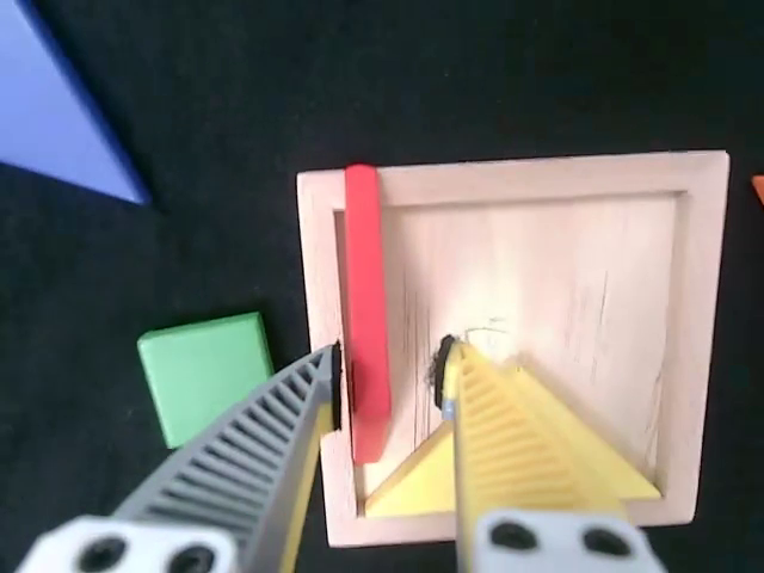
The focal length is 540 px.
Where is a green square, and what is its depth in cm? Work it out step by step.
Pixel: (204, 374)
Edge pixels: (151, 393), (270, 359)
Size in pixels = sqrt((270 - 151)^2 + (393 - 359)^2) = 124 px
Physical size ≈ 3.5 cm
Distance = focal length * physical size / size in pixels = 540 * 3.5 / 124 = 15.2 cm
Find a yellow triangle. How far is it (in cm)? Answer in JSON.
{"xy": [573, 460], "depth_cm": 9.0}
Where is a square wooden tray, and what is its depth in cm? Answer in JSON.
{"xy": [707, 347], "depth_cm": 16.5}
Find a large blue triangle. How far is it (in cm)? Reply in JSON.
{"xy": [60, 118], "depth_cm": 14.0}
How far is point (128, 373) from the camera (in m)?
0.161
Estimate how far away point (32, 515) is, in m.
0.170
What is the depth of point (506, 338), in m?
0.164
